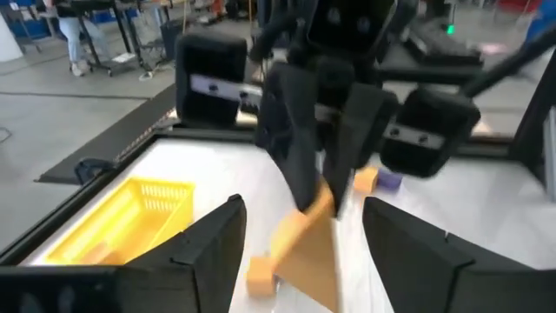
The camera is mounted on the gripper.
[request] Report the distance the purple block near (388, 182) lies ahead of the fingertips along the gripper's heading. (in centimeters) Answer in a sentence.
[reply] For the fingertips to be even with the purple block near (388, 182), the arm must advance 32.1 cm.
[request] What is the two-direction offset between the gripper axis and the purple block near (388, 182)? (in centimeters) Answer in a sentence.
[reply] In the gripper frame, pointing the fingers straight at the purple block near (388, 182) calls for a shift of 16.5 cm right and 13.6 cm down.
